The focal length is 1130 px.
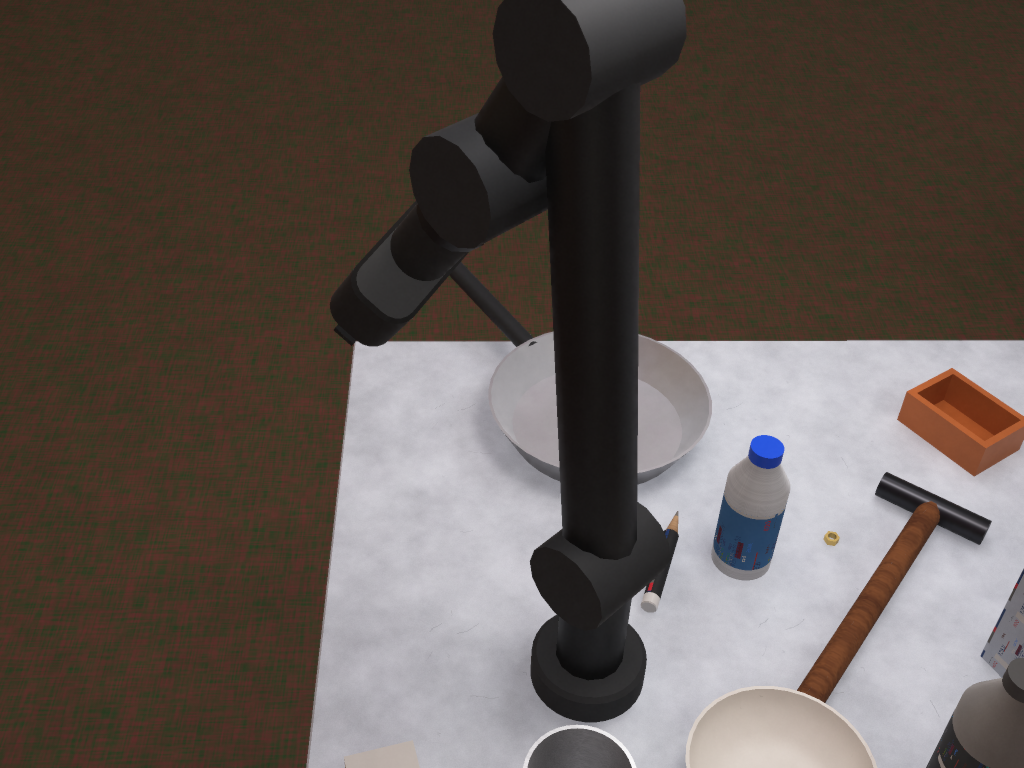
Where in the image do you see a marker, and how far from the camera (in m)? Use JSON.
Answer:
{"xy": [659, 583], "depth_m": 1.054}

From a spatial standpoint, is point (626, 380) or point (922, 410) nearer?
point (626, 380)

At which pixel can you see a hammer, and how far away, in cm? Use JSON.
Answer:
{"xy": [889, 575], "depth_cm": 105.6}

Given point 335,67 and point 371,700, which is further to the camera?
point 335,67

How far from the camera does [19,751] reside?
1.622m

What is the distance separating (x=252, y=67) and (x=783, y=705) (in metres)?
2.835

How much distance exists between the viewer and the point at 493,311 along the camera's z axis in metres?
1.305

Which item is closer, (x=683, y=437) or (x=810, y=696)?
(x=810, y=696)

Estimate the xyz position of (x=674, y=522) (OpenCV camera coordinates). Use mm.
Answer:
(161, 137, 1117)

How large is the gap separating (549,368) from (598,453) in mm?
507

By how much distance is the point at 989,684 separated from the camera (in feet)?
2.699

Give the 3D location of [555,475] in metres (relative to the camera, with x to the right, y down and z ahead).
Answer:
(0.045, 0.094, 1.159)

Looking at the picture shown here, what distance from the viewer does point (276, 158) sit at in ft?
9.570

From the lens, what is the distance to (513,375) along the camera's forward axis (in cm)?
125.9

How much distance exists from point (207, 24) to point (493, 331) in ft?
5.851

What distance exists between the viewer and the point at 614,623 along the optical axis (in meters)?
0.904

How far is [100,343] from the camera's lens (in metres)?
2.327

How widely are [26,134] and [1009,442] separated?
2642 millimetres

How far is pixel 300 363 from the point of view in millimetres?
2295
